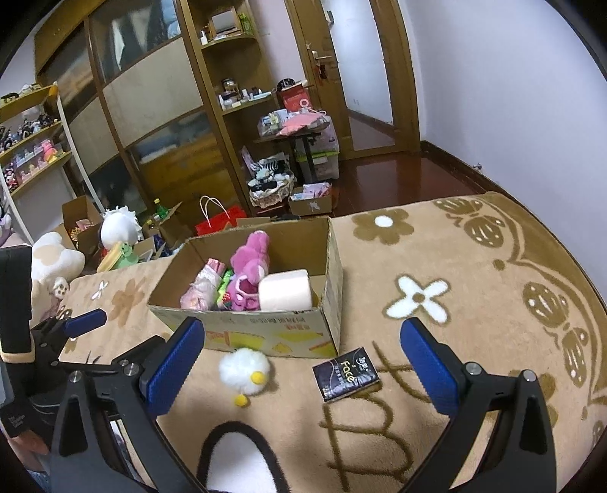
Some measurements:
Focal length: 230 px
point-to-point distance the spot at x=390, y=186–the pompom at x=243, y=366 (millimeters) = 1521
point-to-point distance the dark tissue pack at x=345, y=374–the box at x=266, y=330 (millimeters) = 98
point-to-point distance the spot at x=211, y=381–the spot at x=251, y=382 (millimeters) = 91
